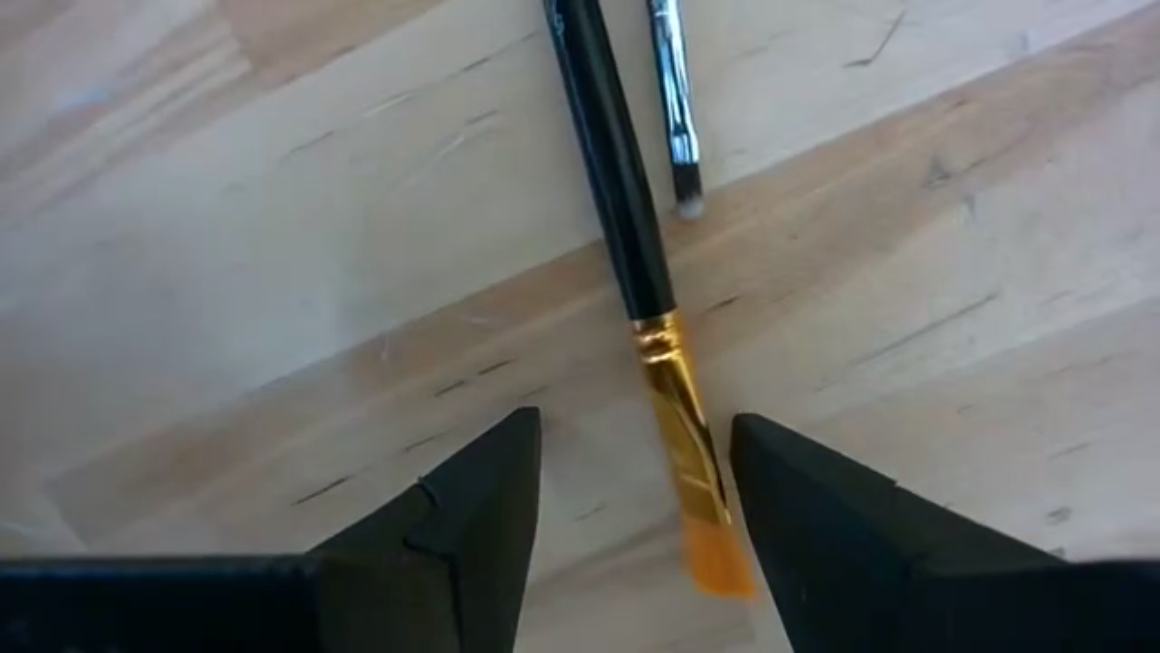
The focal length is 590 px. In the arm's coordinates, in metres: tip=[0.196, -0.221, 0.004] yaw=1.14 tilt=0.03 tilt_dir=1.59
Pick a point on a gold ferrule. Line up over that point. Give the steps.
Gold ferrule: pixel (686, 436)
Where the gripper would land: (638, 427)
Error right in the picture ≈ 0.008 m
Error up in the picture ≈ 0.002 m
Picture right, in the arm's axes = (cos(yaw), sin(yaw)) = (cos(1.14), sin(1.14)) = (0.418, 0.909)
Picture up, in the arm's axes = (-sin(yaw), cos(yaw)) = (-0.909, 0.418)
Move = error right * picture right + error up * picture up = 0.008 * (0.418, 0.909) + 0.002 * (-0.909, 0.418) = (0.002, 0.008) m
Target = tip + move = (0.196, -0.221) + (0.002, 0.008) = (0.198, -0.213) m
Distance to move = sqrt(0.002^2 + 0.008^2) = 0.008 m
Lined up already (within 0.02 m)? 0.008 < 0.02, so yes
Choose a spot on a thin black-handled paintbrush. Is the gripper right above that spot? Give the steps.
Thin black-handled paintbrush: pixel (718, 565)
Where the gripper would land: (638, 427)
Error right in the picture ≈ 0.015 m
Error up in the picture ≈ -0.026 m
Picture right, in the arm's axes = (cos(yaw), sin(yaw)) = (cos(1.14), sin(1.14)) = (0.418, 0.909)
Picture up, in the arm's axes = (-sin(yaw), cos(yaw)) = (-0.909, 0.418)
Move = error right * picture right + error up * picture up = 0.015 * (0.418, 0.909) + (-0.026) * (-0.909, 0.418) = (0.030, 0.003) m
Target = tip + move = (0.196, -0.221) + (0.030, 0.003) = (0.226, -0.218) m
Distance to move = sqrt(0.030^2 + 0.003^2) = 0.030 m
Lined up (within 0.02 m)? 0.030 >= 0.02, so no
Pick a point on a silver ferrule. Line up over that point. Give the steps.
Silver ferrule: pixel (666, 29)
Where the gripper would land: (638, 427)
Error right in the picture ≈ 0.003 m
Error up in the picture ≈ 0.068 m
Picture right, in the arm's axes = (cos(yaw), sin(yaw)) = (cos(1.14), sin(1.14)) = (0.418, 0.909)
Picture up, in the arm's axes = (-sin(yaw), cos(yaw)) = (-0.909, 0.418)
Move = error right * picture right + error up * picture up = 0.003 * (0.418, 0.909) + 0.068 * (-0.909, 0.418) = (-0.061, 0.031) m
Target = tip + move = (0.196, -0.221) + (-0.061, 0.031) = (0.135, -0.190) m
Distance to move = sqrt((-0.061)^2 + 0.031^2) = 0.068 m
Lined up already (within 0.02 m)? 0.068 >= 0.02, so no
